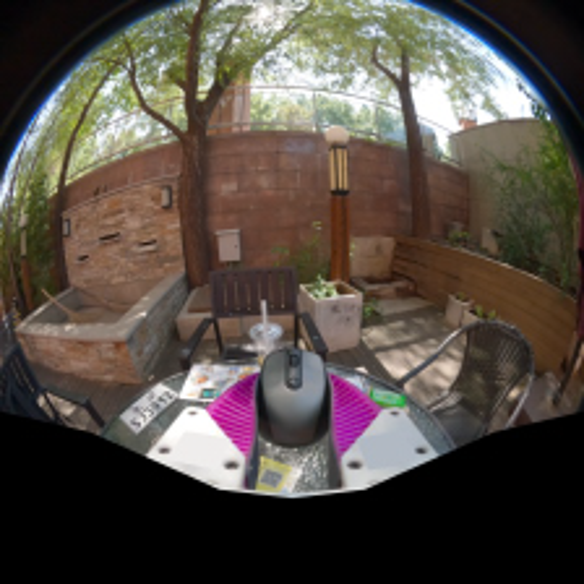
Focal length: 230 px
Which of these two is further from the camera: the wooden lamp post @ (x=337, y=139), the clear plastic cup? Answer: the wooden lamp post
